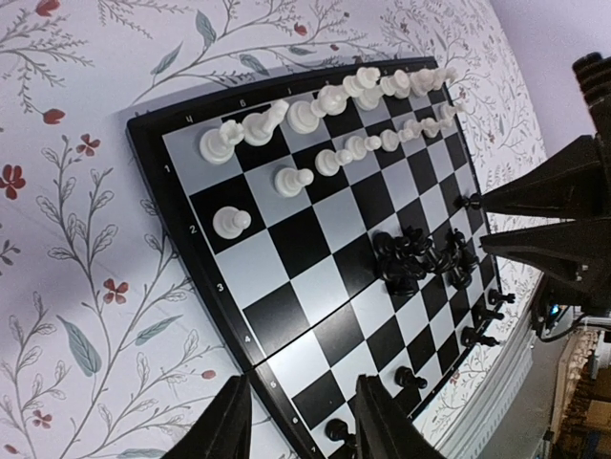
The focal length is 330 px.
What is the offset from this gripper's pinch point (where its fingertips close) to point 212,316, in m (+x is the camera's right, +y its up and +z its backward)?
(-0.046, 0.006, -0.061)

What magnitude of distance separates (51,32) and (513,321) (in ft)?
1.828

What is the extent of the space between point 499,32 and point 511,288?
1.463 ft

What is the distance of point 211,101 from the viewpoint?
15.7 cm

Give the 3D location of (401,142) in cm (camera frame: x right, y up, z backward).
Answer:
(7.3, 6.1, -23.0)

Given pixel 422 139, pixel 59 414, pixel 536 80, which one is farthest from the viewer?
pixel 536 80

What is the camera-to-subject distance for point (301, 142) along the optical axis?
18.4cm

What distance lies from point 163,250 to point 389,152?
0.535 feet

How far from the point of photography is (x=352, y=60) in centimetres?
23.5

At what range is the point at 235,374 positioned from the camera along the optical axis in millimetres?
173

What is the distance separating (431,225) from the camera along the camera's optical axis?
9.66 inches

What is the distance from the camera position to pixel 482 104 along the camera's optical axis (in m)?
0.354

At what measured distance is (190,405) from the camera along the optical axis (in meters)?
0.157

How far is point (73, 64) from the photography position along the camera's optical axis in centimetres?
13.1

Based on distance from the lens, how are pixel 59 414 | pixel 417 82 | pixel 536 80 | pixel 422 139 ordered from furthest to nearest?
pixel 536 80, pixel 422 139, pixel 417 82, pixel 59 414

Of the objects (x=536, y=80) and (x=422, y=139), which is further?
(x=536, y=80)

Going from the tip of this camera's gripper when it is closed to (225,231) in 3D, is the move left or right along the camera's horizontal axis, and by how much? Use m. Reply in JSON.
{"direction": "left", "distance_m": 0.037}

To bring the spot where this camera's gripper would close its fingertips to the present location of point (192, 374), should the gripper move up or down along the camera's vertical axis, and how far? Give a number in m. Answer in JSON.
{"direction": "down", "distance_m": 0.031}

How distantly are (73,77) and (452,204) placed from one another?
293mm

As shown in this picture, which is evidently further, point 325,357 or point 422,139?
point 422,139

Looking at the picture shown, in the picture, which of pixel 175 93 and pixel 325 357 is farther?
pixel 325 357

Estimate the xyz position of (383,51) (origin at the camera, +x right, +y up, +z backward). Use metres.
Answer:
(0.071, 0.154, -0.256)

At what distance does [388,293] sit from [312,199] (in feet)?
0.283

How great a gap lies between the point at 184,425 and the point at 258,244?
0.114 m

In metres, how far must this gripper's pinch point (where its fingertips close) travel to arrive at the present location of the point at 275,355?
0.080

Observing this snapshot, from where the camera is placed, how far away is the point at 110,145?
0.144 m

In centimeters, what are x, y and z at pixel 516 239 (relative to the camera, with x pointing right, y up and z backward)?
(11.6, -0.8, -15.2)
